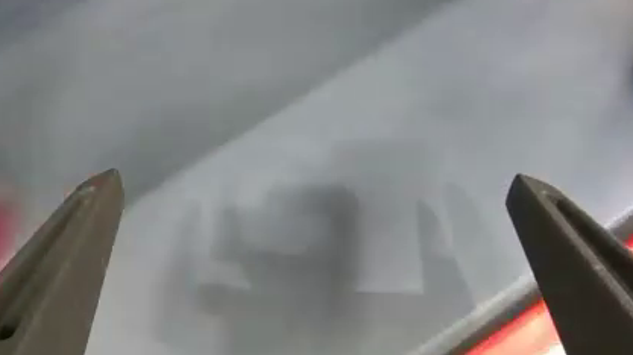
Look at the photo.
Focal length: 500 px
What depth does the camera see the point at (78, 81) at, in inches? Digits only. 11.3
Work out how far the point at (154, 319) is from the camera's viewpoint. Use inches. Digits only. 8.6
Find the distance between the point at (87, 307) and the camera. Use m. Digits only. 0.097
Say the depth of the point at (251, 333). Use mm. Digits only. 210
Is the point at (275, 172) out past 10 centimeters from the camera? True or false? True
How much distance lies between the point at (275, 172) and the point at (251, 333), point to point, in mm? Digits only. 78
